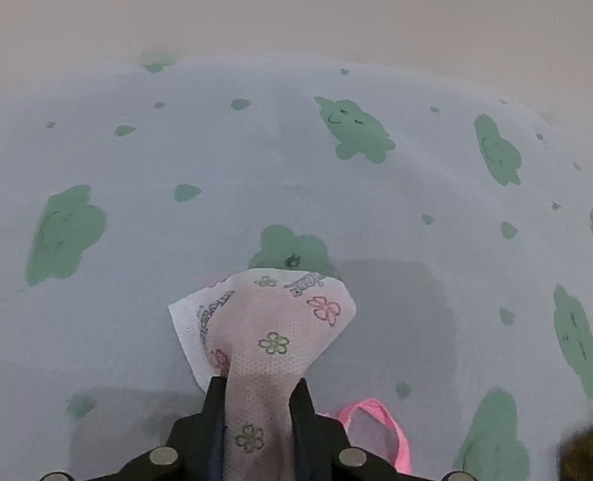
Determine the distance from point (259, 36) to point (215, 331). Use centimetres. ~22.1 cm
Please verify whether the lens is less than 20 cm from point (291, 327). Yes
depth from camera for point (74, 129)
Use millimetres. Its depth is about 205 mm.
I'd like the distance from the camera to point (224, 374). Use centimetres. I'd say 11.8 cm.
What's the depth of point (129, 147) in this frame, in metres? It's about 0.198 m away.
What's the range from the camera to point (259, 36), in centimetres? The camera is 24.0 cm from point (259, 36).
